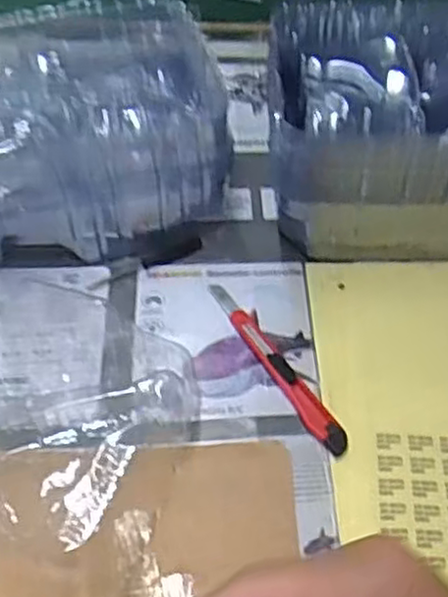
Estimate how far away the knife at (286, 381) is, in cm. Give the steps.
Opposite edges: (213, 284), (343, 454)
Actual size across the view ≈ 14.0 cm
Apparent size = √((343 − 213)² + (454 − 284)²) = 214 px
Focal length ≈ 700 px
Depth = focal length × actual size / apparent size = 700 × 14.0 / 214 = 45.8 cm
